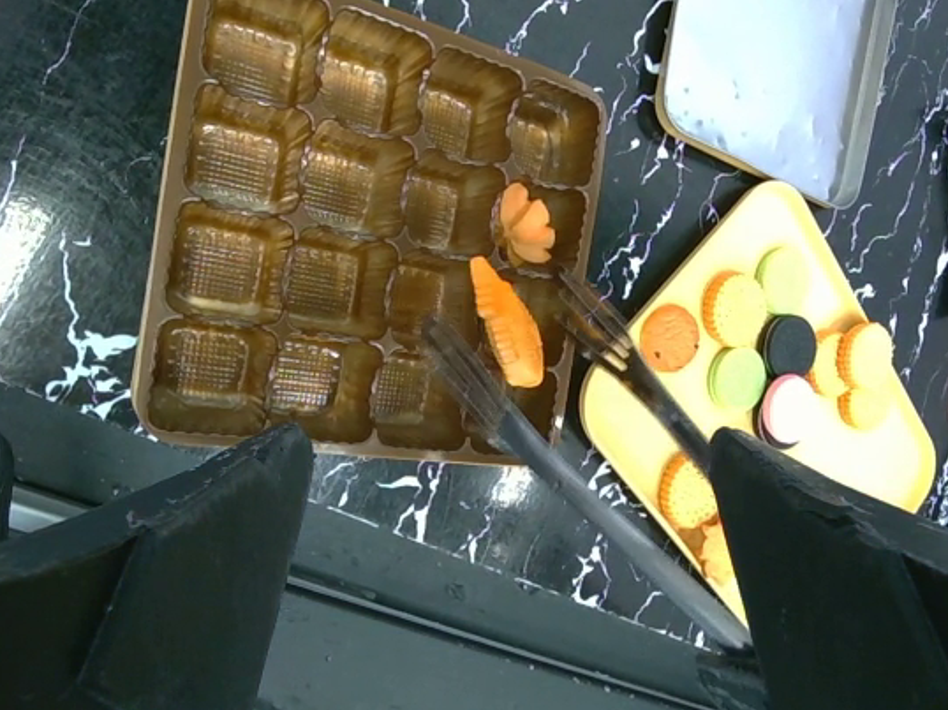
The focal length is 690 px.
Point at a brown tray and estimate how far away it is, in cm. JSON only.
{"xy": [349, 136], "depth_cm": 31.1}
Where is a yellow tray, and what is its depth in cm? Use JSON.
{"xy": [885, 462], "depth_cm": 53.7}
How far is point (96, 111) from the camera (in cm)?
27.6
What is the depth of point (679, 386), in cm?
43.1
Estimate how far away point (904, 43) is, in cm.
51.2
